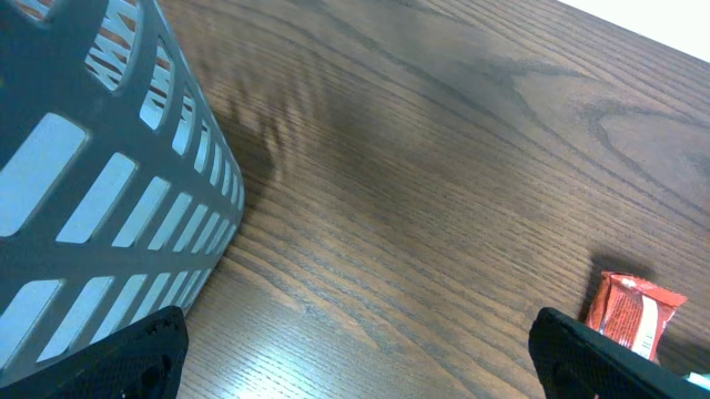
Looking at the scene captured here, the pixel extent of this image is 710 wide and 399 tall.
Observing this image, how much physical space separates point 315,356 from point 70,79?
0.23 m

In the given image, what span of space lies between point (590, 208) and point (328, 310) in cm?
22.7

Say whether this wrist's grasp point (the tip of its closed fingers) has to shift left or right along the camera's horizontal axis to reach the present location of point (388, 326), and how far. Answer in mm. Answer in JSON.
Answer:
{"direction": "right", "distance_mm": 24}

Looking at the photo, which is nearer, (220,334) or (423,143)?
(220,334)

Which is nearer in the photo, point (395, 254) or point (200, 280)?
point (200, 280)

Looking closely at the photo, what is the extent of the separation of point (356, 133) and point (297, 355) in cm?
17.5

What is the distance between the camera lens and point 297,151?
28.8 cm

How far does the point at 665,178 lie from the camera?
301 millimetres

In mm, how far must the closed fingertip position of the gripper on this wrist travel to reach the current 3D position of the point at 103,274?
90

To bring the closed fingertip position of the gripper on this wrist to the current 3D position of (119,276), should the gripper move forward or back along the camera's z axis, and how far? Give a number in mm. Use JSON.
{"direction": "forward", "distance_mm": 37}

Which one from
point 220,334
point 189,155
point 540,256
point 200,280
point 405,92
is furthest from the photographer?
point 405,92

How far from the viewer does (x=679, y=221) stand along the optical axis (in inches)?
11.58

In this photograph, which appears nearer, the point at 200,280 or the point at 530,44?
the point at 200,280

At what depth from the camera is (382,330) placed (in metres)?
0.27

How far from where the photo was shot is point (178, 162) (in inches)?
5.56

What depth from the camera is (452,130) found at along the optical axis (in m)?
0.30

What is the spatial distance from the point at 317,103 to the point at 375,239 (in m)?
0.12

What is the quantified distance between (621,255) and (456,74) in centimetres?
20.0

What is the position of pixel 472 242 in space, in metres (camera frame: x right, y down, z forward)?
(0.090, 0.033, 0.282)

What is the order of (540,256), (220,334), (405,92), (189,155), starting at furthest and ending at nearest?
1. (405,92)
2. (540,256)
3. (220,334)
4. (189,155)

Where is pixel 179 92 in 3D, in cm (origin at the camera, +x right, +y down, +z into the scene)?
(-6.6, -4.0, 13.3)

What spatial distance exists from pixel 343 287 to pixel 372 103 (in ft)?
0.50

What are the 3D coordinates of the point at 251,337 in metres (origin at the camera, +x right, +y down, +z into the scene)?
(-0.076, 0.099, 0.259)

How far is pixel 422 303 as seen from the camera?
27.1cm

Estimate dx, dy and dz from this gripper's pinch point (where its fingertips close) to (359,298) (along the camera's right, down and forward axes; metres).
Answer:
(0.003, 0.039, 0.173)

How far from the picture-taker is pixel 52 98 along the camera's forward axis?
3.06 inches

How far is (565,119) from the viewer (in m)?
0.31
